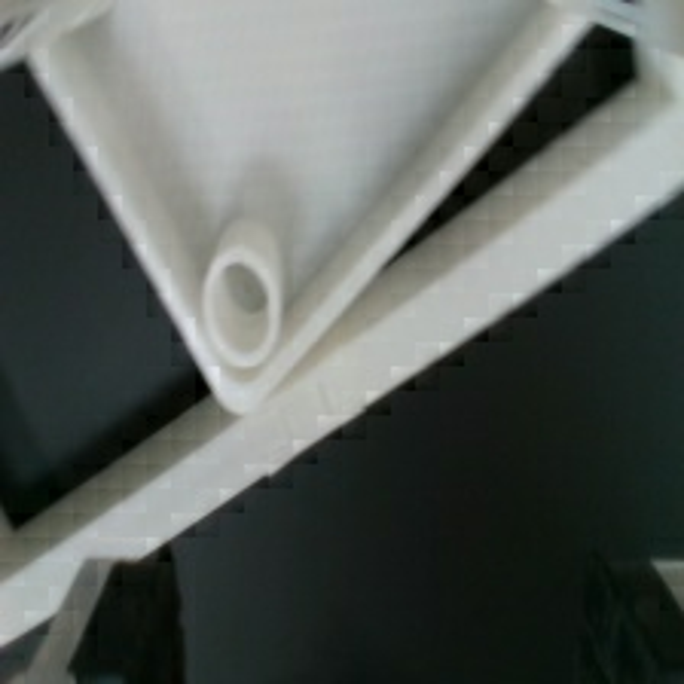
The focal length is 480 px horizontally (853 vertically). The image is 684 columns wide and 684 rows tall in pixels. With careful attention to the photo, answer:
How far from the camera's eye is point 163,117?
216mm

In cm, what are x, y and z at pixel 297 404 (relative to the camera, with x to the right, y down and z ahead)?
(-2.3, 1.8, 22.3)

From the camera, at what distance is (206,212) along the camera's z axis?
22.6cm

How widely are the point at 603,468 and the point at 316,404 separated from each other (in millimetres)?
167

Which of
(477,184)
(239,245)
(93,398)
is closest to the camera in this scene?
(239,245)

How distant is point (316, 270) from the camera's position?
234 mm

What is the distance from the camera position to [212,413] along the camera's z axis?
24.1cm

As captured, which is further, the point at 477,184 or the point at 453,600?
the point at 453,600

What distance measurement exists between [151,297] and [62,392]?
0.191 ft

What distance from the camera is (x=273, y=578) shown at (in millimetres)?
285

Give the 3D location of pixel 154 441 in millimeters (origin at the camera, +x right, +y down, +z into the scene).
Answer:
(-101, 31, 254)

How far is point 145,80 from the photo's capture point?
21.2 cm

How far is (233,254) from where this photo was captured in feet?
0.673

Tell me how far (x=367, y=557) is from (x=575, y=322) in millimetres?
135

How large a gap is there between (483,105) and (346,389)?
9.4 cm

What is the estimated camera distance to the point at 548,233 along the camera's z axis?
20.7 centimetres

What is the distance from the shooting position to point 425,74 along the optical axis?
0.214 meters

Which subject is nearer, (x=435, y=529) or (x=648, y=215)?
(x=648, y=215)

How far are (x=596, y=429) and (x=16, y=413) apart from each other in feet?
1.019

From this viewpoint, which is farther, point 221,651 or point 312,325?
point 221,651

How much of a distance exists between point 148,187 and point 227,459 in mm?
80

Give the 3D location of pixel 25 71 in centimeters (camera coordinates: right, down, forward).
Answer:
(-14.1, -6.6, 21.2)

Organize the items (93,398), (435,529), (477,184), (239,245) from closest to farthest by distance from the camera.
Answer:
(239,245)
(477,184)
(93,398)
(435,529)
